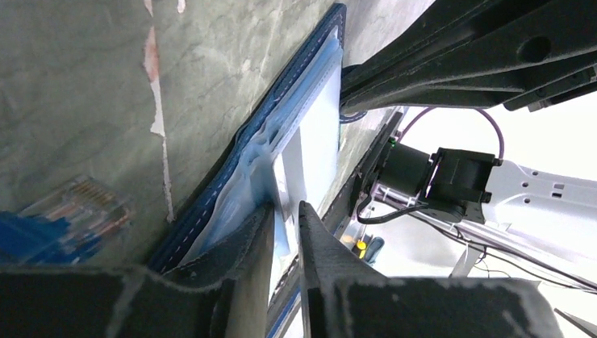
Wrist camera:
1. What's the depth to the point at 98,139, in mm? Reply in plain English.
The depth at the point at 98,139 is 63 mm.
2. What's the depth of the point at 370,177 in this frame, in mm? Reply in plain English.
The distance between the lens and the point at 370,177 is 434 mm.
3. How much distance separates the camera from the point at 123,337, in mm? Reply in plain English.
The depth of the point at 123,337 is 31 mm.
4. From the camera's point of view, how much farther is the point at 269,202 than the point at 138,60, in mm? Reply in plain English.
The front-to-back separation from the point at 138,60 back to the point at 269,202 is 70 mm.
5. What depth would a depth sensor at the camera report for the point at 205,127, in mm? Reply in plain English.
The depth at the point at 205,127 is 92 mm.
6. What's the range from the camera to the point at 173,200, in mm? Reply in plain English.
The distance between the lens and the point at 173,200 is 91 mm.
